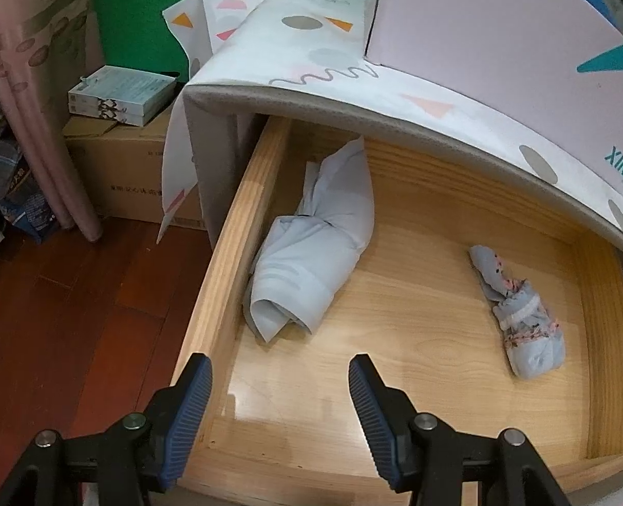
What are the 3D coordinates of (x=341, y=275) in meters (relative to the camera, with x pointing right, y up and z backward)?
(0.020, -0.015, -0.210)

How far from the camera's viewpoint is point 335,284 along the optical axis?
206mm

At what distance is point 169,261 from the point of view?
1.932 feet

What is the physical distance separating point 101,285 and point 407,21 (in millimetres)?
652

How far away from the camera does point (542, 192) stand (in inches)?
5.88

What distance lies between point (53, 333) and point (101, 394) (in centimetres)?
17.8

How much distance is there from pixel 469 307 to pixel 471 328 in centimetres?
1.9

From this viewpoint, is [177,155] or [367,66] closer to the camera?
[367,66]

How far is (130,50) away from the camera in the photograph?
1.485 feet

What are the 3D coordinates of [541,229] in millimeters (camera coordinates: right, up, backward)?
(300, 36, -330)

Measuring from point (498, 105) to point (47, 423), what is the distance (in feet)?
2.56

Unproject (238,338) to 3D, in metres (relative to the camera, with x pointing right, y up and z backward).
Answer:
(-0.051, -0.060, -0.212)

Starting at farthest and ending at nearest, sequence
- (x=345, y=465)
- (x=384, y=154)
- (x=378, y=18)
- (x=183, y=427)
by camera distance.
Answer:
(x=384, y=154) → (x=345, y=465) → (x=378, y=18) → (x=183, y=427)

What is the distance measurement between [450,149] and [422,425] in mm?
131

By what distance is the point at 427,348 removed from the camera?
235mm

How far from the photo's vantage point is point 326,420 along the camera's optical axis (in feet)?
0.64

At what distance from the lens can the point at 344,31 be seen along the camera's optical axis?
0.671 ft

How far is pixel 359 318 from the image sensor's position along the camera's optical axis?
23.8cm

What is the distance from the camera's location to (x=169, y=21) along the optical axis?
331mm

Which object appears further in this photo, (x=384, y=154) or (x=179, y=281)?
(x=179, y=281)

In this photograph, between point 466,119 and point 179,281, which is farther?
point 179,281

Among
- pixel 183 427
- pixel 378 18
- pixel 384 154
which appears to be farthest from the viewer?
pixel 384 154

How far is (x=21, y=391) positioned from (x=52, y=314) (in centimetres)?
18.5
